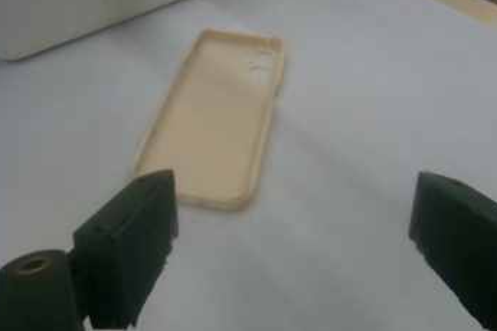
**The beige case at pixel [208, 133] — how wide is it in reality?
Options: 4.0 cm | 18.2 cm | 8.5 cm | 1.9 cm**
8.5 cm

